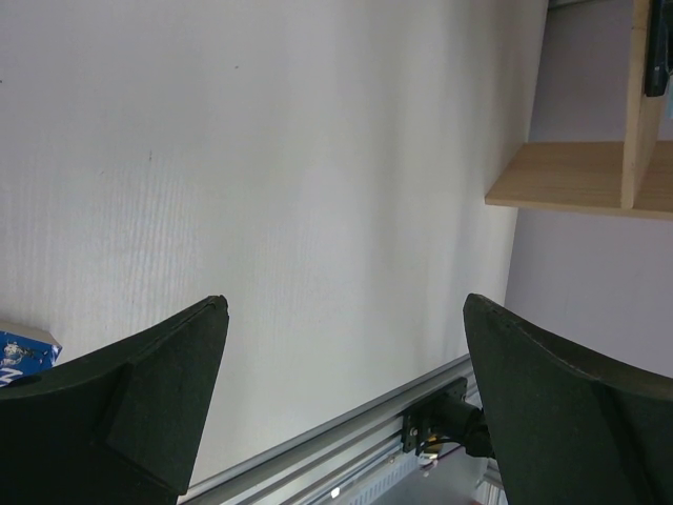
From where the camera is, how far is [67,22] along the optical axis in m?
0.23

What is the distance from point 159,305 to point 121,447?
24.0 centimetres

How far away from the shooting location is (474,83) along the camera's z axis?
61.4cm

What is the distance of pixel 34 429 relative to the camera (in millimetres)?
60

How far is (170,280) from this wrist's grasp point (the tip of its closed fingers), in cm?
20.4

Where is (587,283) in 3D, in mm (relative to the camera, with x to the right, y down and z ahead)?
(481, 59, 798)

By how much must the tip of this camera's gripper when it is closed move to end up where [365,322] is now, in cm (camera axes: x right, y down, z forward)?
(2.8, 6.6, 35.4)

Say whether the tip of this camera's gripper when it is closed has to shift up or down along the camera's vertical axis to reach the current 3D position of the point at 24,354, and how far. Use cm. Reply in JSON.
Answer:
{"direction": "down", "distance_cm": 3.7}

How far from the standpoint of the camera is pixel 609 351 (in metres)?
0.78

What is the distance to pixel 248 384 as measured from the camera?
1.248 ft

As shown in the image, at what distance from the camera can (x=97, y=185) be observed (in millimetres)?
259

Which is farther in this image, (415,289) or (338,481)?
(415,289)

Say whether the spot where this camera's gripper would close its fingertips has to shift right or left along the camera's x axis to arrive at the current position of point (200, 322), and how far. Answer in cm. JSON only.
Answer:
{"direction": "left", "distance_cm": 4.4}

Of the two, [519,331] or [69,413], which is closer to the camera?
[69,413]

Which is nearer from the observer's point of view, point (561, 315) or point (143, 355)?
point (143, 355)

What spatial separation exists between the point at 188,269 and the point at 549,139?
792mm

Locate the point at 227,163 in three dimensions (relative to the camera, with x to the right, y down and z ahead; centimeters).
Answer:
(-9.1, -7.1, 32.7)

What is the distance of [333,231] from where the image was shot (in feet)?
1.42

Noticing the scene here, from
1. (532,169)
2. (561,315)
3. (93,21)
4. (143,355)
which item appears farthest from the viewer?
(561,315)

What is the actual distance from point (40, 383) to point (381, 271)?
0.45 meters

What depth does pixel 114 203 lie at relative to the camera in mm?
269

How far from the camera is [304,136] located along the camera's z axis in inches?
15.02

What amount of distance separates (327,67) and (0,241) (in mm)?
294

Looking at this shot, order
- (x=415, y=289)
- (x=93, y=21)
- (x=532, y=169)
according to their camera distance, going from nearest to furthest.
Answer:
(x=93, y=21) < (x=415, y=289) < (x=532, y=169)

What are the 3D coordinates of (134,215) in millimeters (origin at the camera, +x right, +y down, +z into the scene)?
(-142, -26, 280)

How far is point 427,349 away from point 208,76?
0.49 meters

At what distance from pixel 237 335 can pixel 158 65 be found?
0.719ft
